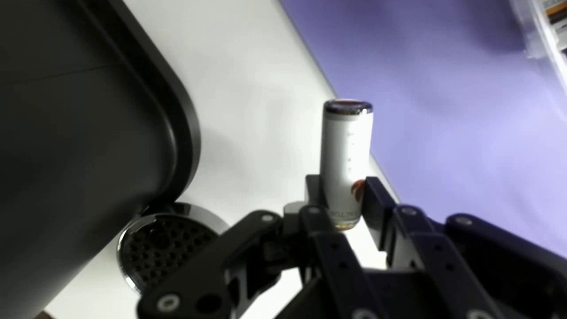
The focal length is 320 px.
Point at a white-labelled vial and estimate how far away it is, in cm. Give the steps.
Position in the image: (347, 145)
Endpoints: (320, 163), (368, 166)
Size in the image = sqrt((368 - 320)**2 + (166 - 163)**2) = 48 px
Physical size ~ 2.2 cm
Distance from the camera = focal length * physical size / size in the image = 320 * 2.2 / 48 = 14.7 cm
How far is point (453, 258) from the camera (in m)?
0.093
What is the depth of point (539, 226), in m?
0.215
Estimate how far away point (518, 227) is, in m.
0.217
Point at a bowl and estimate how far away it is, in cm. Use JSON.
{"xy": [165, 248], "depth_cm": 22.5}
